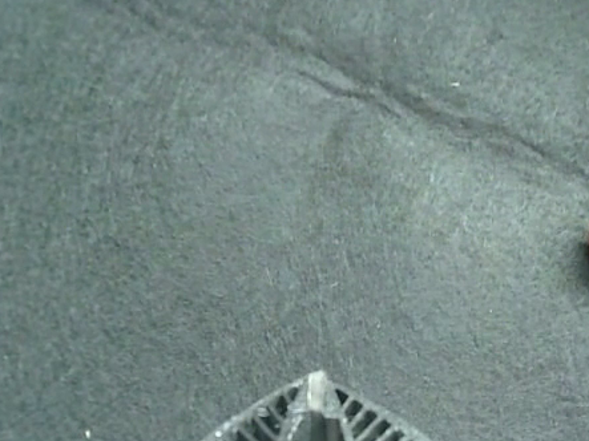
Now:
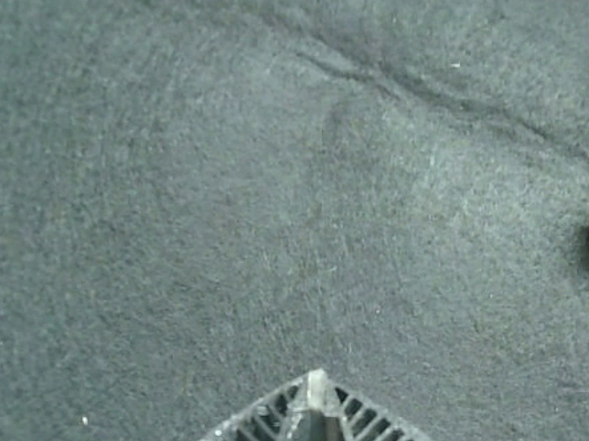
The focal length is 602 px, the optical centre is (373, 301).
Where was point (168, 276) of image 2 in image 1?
[171, 291]
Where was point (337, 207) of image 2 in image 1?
[338, 223]
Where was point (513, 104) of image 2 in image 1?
[512, 122]
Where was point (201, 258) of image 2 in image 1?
[204, 273]
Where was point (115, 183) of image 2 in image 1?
[119, 200]
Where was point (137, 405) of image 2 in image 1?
[140, 419]
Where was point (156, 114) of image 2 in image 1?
[161, 132]
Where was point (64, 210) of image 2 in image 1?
[69, 226]
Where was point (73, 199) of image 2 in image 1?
[79, 215]
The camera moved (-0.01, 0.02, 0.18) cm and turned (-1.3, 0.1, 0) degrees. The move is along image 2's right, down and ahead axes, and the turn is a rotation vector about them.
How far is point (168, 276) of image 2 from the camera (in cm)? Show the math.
Match in image 1: (171, 291)
Lens distortion: small
Corrected for the turn = (171, 291) rotated by (1.3, -0.1, 0) degrees = (170, 277)
Shift in x = 170 − 168 = 2 px, too small to triangulate
Estimated depth ≈ 15.7 cm
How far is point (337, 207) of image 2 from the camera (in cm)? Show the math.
Match in image 1: (338, 223)
Lens distortion: small
Corrected for the turn = (338, 223) rotated by (1.3, -0.1, 0) degrees = (337, 209)
Shift in y = 209 − 207 = 2 px, too small to triangulate
Estimated depth ≈ 16.3 cm
